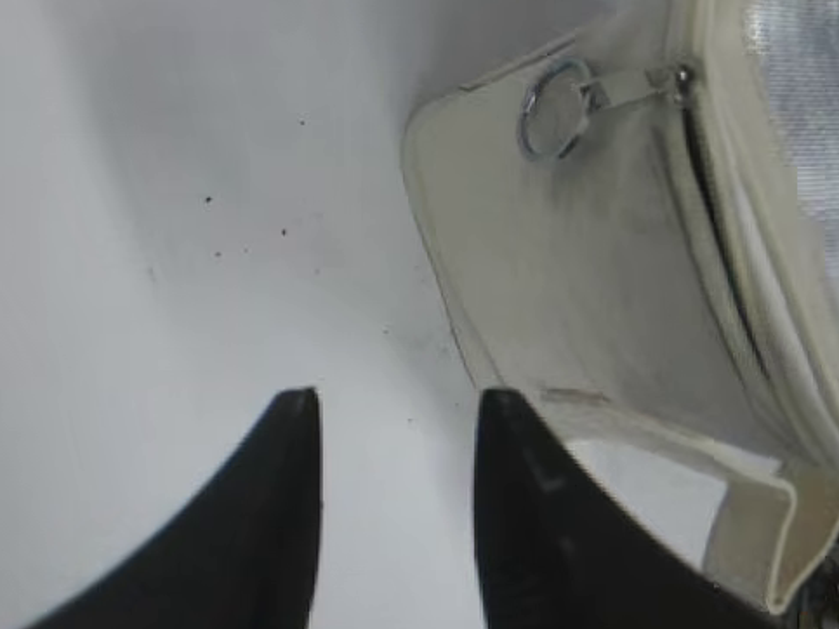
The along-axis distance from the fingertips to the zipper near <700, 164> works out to 0.084 m.
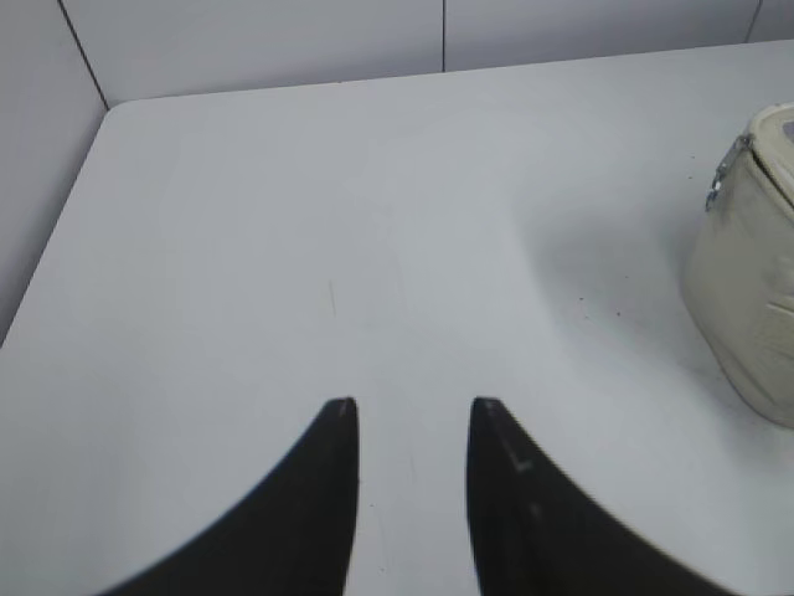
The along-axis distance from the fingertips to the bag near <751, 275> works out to 0.235 m.
